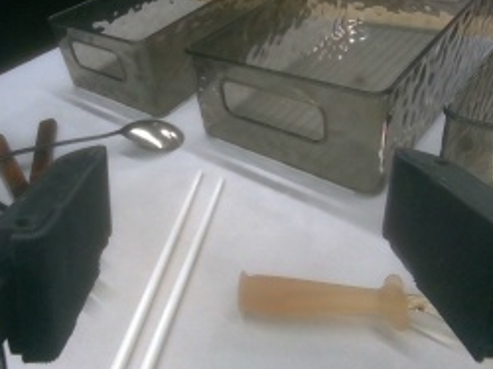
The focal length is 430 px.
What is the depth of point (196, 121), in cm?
37.8
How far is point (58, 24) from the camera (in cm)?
43.4
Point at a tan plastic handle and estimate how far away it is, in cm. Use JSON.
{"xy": [275, 296], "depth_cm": 21.1}
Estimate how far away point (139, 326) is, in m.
0.23
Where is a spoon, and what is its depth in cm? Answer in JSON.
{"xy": [154, 135], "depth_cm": 36.3}
